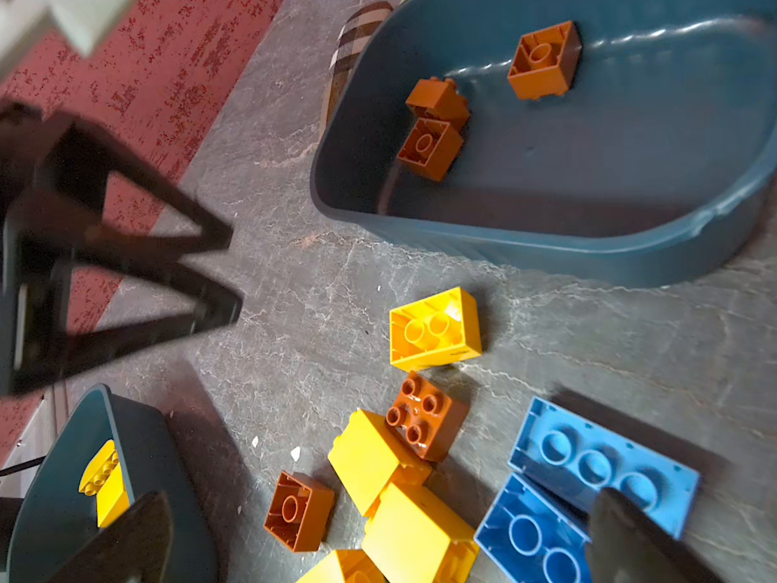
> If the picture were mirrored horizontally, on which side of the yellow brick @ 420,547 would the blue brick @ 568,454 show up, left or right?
left
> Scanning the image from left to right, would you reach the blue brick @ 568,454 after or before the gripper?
after
